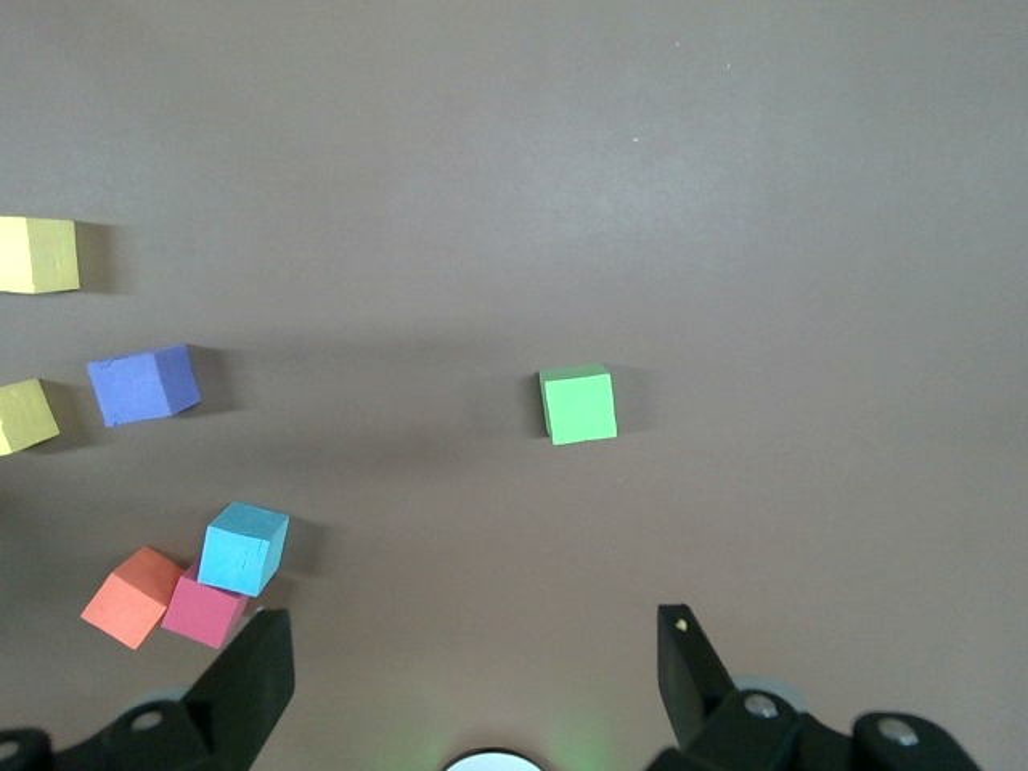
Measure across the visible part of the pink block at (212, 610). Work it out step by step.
True span ≈ 6.2 cm
Opposite edges: (176, 593), (235, 622)
Span in the image = sqrt((235 - 176)^2 + (622 - 593)^2) = 66 px
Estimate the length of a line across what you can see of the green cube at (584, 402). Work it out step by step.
True span ≈ 6.2 cm
Opposite edges: (545, 408), (613, 399)
Span in the image = sqrt((613 - 545)^2 + (408 - 399)^2) = 69 px
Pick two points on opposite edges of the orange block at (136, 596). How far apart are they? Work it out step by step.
True span ≈ 6.2 cm
Opposite edges: (107, 577), (162, 613)
Span in the image = sqrt((162 - 107)^2 + (613 - 577)^2) = 66 px
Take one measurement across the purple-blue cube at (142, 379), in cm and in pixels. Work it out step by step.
True span ≈ 5.9 cm
Opposite edges: (137, 352), (151, 418)
Span in the image = sqrt((151 - 137)^2 + (418 - 352)^2) = 67 px
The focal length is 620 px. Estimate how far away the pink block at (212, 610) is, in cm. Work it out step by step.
Depth = focal length * true span / span in the image = 620 * 6.2 / 66 = 58.2 cm
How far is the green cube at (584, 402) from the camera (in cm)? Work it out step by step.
Depth = focal length * true span / span in the image = 620 * 6.2 / 69 = 55.7 cm
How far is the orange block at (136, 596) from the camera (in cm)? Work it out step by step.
Depth = focal length * true span / span in the image = 620 * 6.2 / 66 = 58.2 cm
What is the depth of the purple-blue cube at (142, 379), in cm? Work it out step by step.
Depth = focal length * true span / span in the image = 620 * 5.9 / 67 = 54.6 cm
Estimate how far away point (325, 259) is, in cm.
58.3
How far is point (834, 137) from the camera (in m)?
0.565
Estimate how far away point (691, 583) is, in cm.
65.9
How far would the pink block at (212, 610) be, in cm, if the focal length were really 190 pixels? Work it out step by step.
Depth = focal length * true span / span in the image = 190 * 6.2 / 66 = 17.8 cm
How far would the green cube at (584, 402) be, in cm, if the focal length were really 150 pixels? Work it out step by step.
Depth = focal length * true span / span in the image = 150 * 6.2 / 69 = 13.5 cm
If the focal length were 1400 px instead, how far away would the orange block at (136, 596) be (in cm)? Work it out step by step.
Depth = focal length * true span / span in the image = 1400 * 6.2 / 66 = 131.5 cm
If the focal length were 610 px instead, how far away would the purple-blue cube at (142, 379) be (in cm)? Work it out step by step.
Depth = focal length * true span / span in the image = 610 * 5.9 / 67 = 53.7 cm
